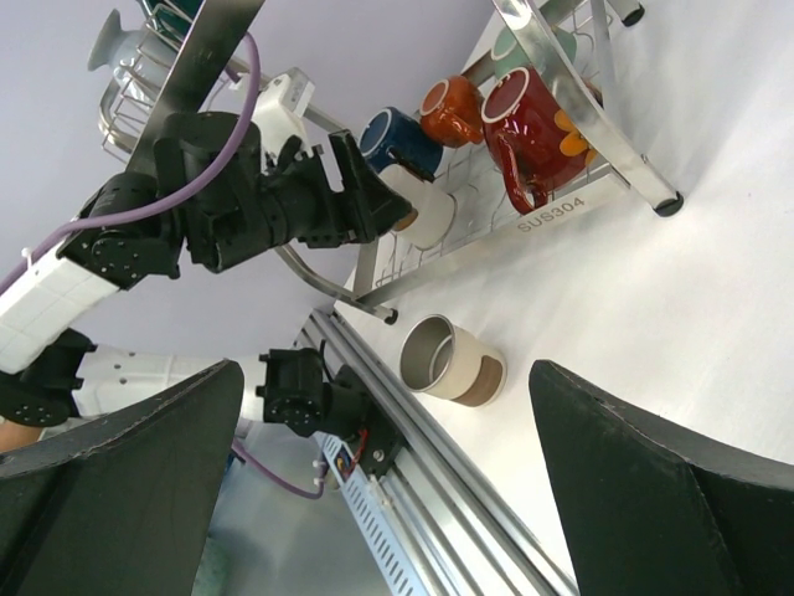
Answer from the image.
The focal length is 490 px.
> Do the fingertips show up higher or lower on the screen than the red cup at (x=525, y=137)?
lower
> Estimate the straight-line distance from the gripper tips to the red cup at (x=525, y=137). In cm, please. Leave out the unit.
33.7
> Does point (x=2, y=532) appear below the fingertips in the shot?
yes
